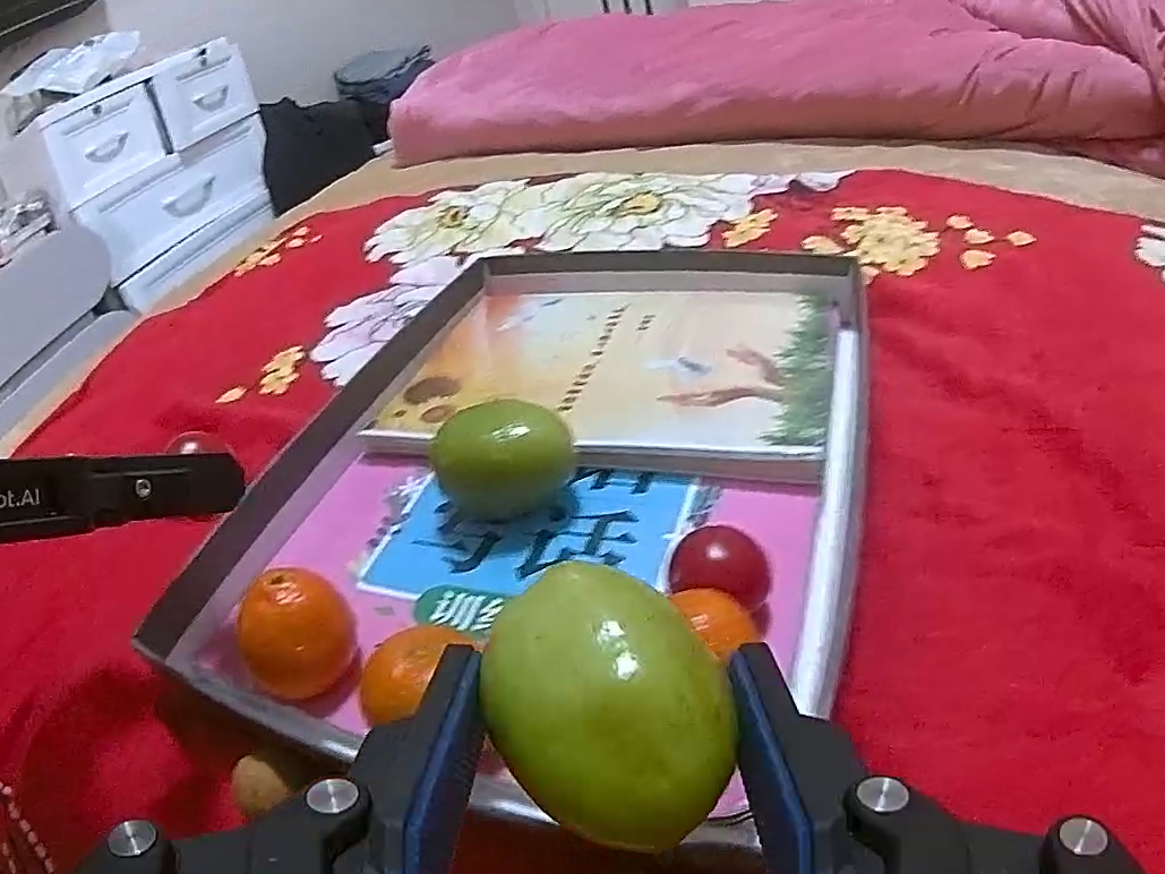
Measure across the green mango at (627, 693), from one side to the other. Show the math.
Physical span ≈ 3.6 cm
Opposite edges: (518, 782), (700, 635)
Span in pixels = √((700 - 518)² + (782 - 635)²) = 234 px
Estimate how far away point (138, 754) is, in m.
0.199
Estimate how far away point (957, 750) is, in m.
0.159
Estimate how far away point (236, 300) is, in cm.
50.6
